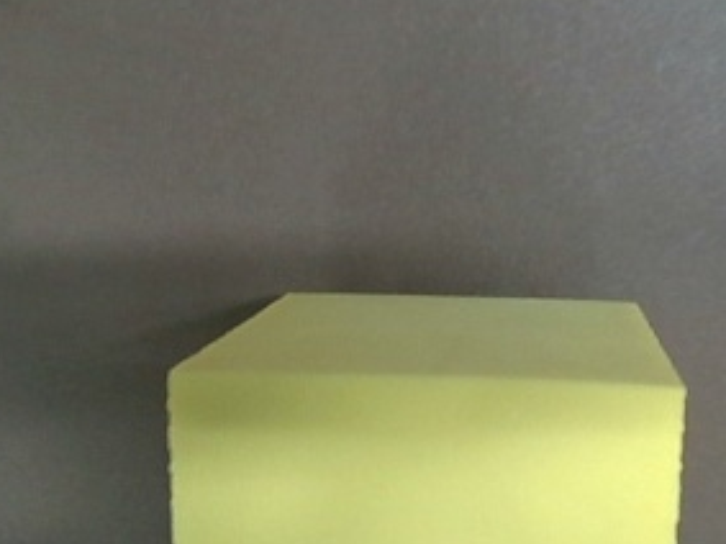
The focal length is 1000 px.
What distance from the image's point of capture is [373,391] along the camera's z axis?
4.60 inches

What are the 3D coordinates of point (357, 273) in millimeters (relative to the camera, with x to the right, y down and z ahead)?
(0, 0, 193)

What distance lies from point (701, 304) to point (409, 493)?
0.090 metres

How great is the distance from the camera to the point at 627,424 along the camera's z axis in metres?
0.113

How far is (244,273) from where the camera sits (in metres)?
0.196

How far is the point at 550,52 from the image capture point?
0.597 feet

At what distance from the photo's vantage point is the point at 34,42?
0.642 feet

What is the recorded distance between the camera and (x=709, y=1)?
0.176m

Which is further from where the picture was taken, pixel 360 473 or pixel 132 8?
pixel 132 8

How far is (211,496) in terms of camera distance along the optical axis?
123 mm

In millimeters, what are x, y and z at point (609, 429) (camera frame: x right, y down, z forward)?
(29, 18, 113)

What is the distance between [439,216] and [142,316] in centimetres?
6.1

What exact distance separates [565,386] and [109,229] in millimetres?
113

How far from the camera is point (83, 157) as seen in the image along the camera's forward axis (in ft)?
0.647

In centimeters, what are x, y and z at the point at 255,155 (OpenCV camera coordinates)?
(-2.0, -2.2, 19.2)

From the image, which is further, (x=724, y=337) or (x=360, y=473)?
(x=724, y=337)

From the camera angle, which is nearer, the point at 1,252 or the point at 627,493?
the point at 627,493

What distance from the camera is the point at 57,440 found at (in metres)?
0.206

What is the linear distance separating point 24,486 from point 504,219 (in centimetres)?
10.8

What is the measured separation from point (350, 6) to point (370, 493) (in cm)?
10.1

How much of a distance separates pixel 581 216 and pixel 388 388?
8.2 centimetres
